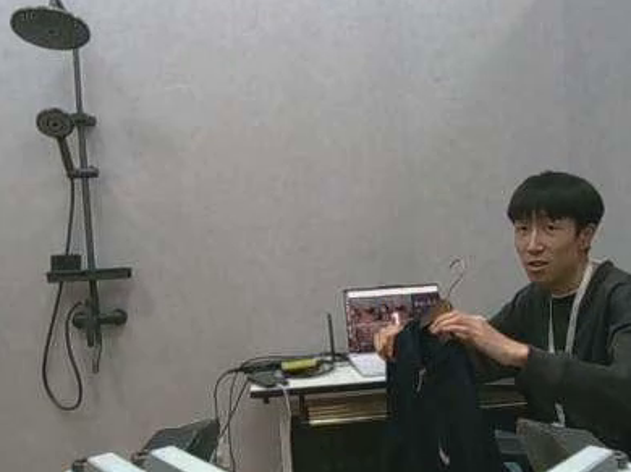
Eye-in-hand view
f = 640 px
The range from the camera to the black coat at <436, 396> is 1.3 metres.
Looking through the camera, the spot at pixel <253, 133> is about 2.4 metres away.
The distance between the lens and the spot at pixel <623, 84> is 2.0 metres.
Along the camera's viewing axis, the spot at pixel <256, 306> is 2.4 metres out.
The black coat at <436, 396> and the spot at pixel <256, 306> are 1.2 metres apart.
